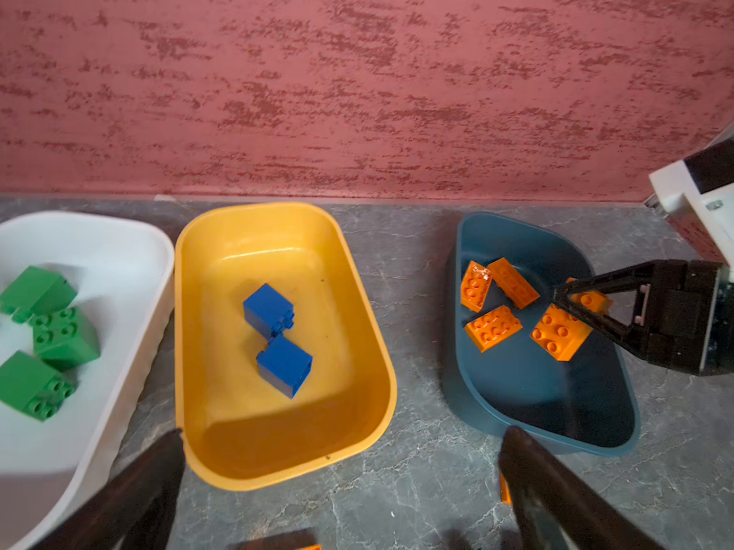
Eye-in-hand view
Scanning the image from left to right, would you reach the orange brick at pixel (495, 326) before or after the gripper?
after
Suppose the image were accidentally flipped top-to-bottom. On which side of centre would the orange brick at pixel (495, 326) then be, left or right?
right
